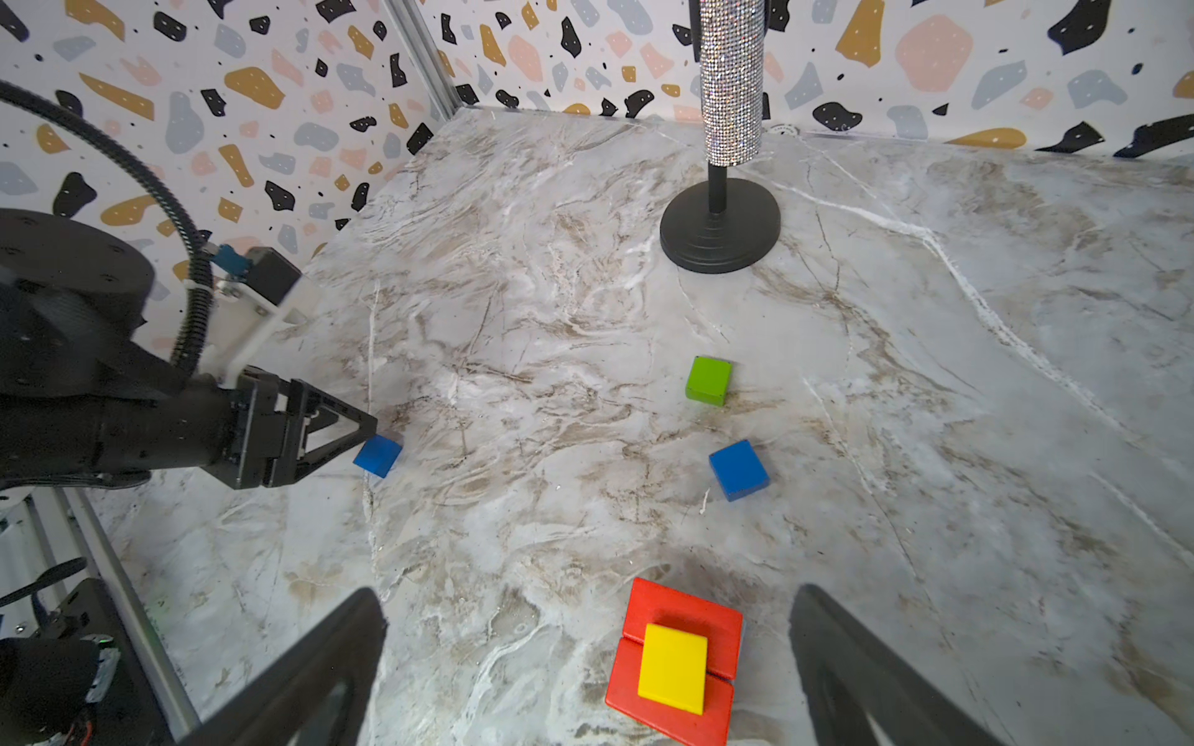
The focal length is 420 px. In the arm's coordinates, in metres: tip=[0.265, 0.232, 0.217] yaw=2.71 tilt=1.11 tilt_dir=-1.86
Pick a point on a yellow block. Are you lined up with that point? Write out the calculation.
Yellow block: at (669, 677)
Where the gripper would land, going straight down: (662, 652)
Gap right in the picture ≈ 0.002 m
Gap up in the picture ≈ -0.009 m
Picture right, in the arm's axes = (cos(yaw), sin(yaw)) = (cos(2.71), sin(2.71)) = (-0.908, 0.418)
Picture up, in the arm's axes = (-sin(yaw), cos(yaw)) = (-0.418, -0.908)
Move = gap right × picture right + gap up × picture up = 0.002 × (-0.908, 0.418) + (-0.009) × (-0.418, -0.908) = (0.002, 0.009) m
Goal = tip + move = (0.265, 0.232) + (0.002, 0.009) = (0.267, 0.241) m
Distance to move = √(0.002² + 0.009²) = 0.009 m
Lined up (within 0.02 m)? 0.009 < 0.02, so yes
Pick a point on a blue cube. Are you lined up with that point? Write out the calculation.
Blue cube: at (735, 464)
Where the gripper would land, going straight down: (662, 652)
Gap right in the picture ≈ 0.057 m
Gap up in the picture ≈ 0.103 m
Picture right, in the arm's axes = (cos(yaw), sin(yaw)) = (cos(2.71), sin(2.71)) = (-0.908, 0.418)
Picture up, in the arm's axes = (-sin(yaw), cos(yaw)) = (-0.418, -0.908)
Move = gap right × picture right + gap up × picture up = 0.057 × (-0.908, 0.418) + 0.103 × (-0.418, -0.908) = (-0.095, -0.070) m
Goal = tip + move = (0.265, 0.232) + (-0.095, -0.070) = (0.170, 0.162) m
Distance to move = √((-0.095)² + (-0.070)²) = 0.118 m
Lined up (within 0.02 m)? 0.118 ≥ 0.02, so no
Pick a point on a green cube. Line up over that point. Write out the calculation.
Green cube: at (706, 386)
Where the gripper would land, going straight down: (662, 652)
Gap right in the picture ≈ 0.047 m
Gap up in the picture ≈ 0.164 m
Picture right, in the arm's axes = (cos(yaw), sin(yaw)) = (cos(2.71), sin(2.71)) = (-0.908, 0.418)
Picture up, in the arm's axes = (-sin(yaw), cos(yaw)) = (-0.418, -0.908)
Move = gap right × picture right + gap up × picture up = 0.047 × (-0.908, 0.418) + 0.164 × (-0.418, -0.908) = (-0.111, -0.129) m
Goal = tip + move = (0.265, 0.232) + (-0.111, -0.129) = (0.154, 0.103) m
Distance to move = √((-0.111)² + (-0.129)²) = 0.170 m
Lined up already (within 0.02 m)? 0.170 ≥ 0.02, so no
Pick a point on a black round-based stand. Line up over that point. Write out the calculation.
Black round-based stand: at (719, 226)
Where the gripper would land, going straight down: (662, 652)
Gap right in the picture ≈ 0.086 m
Gap up in the picture ≈ 0.320 m
Picture right, in the arm's axes = (cos(yaw), sin(yaw)) = (cos(2.71), sin(2.71)) = (-0.908, 0.418)
Picture up, in the arm's axes = (-sin(yaw), cos(yaw)) = (-0.418, -0.908)
Move = gap right × picture right + gap up × picture up = 0.086 × (-0.908, 0.418) + 0.320 × (-0.418, -0.908) = (-0.212, -0.255) m
Goal = tip + move = (0.265, 0.232) + (-0.212, -0.255) = (0.053, -0.023) m
Distance to move = √((-0.212)² + (-0.255)²) = 0.332 m
Lined up already (within 0.02 m)? 0.332 ≥ 0.02, so no
